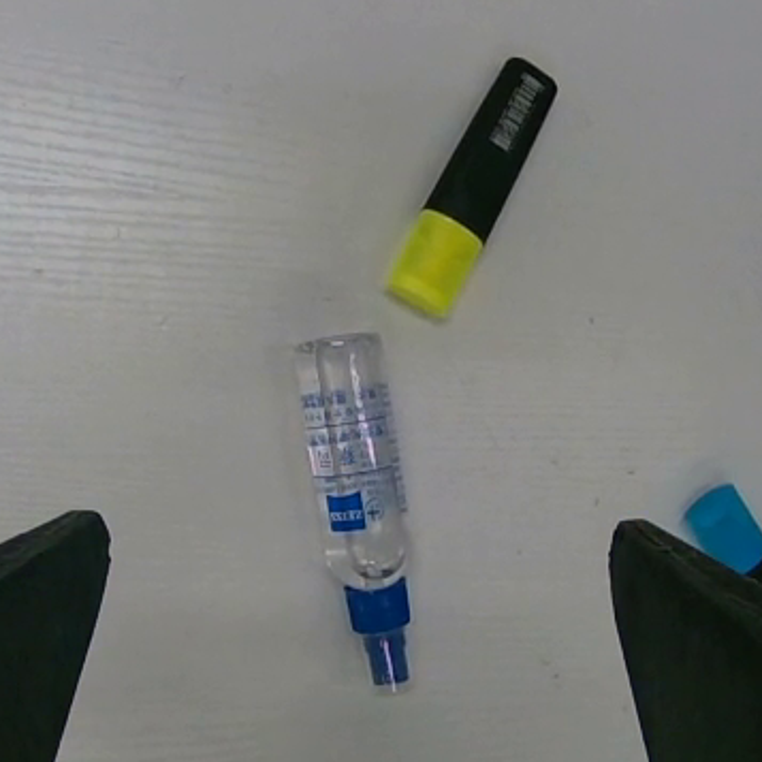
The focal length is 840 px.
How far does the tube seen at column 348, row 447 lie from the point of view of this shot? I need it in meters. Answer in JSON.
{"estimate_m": 0.288}
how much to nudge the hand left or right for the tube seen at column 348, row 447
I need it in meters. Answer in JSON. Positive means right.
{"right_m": -0.007}
